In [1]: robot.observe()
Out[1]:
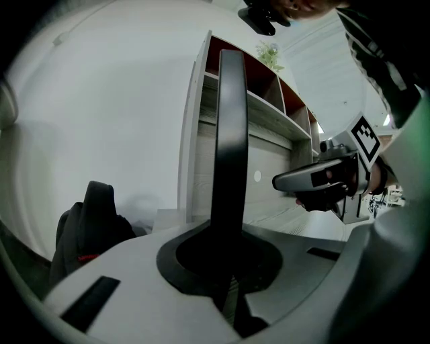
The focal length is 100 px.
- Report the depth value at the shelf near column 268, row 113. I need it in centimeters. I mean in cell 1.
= 31.0
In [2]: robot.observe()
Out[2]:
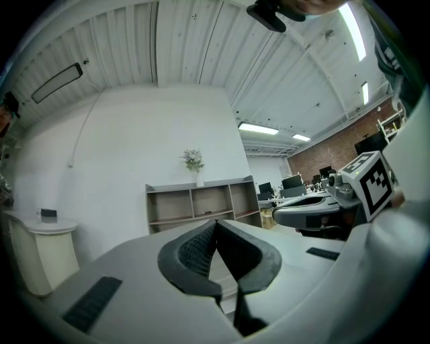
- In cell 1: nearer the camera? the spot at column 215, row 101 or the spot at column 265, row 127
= spot at column 215, row 101
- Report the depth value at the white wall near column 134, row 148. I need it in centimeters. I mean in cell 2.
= 81.5
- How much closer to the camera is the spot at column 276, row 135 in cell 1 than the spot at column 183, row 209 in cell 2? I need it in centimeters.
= 34.0
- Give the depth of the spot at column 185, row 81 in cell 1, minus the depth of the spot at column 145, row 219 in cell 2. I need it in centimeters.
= -40.5
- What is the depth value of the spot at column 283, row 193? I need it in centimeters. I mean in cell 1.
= 54.9
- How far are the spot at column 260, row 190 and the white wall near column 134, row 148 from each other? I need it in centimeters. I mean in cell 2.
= 390.0
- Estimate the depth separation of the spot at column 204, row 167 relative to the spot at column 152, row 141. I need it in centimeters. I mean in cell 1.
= 7.6
